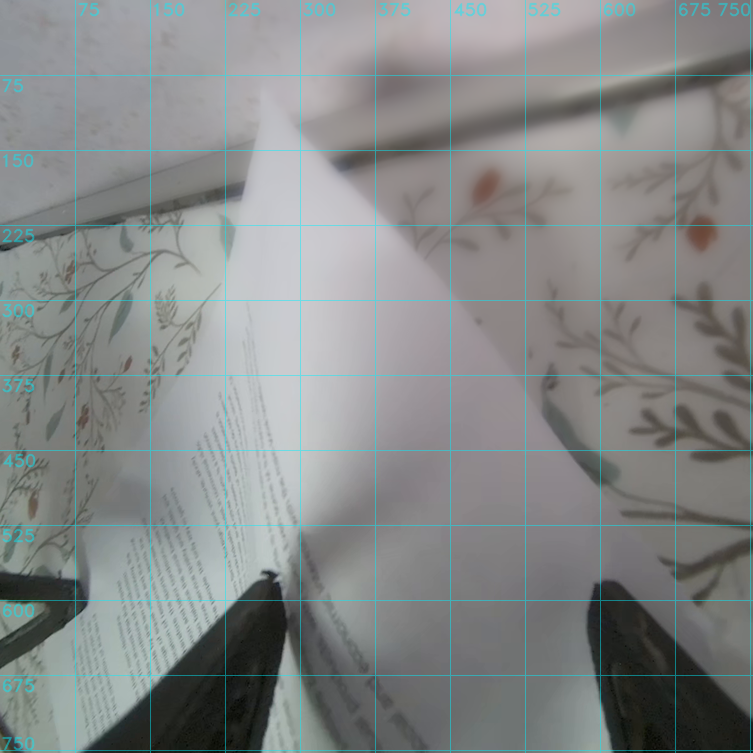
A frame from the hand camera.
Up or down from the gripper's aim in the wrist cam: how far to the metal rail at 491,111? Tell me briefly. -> Just 9.5 cm up.
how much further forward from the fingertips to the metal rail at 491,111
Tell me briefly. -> 10.1 cm ahead.
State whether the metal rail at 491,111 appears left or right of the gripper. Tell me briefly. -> I'd say right.
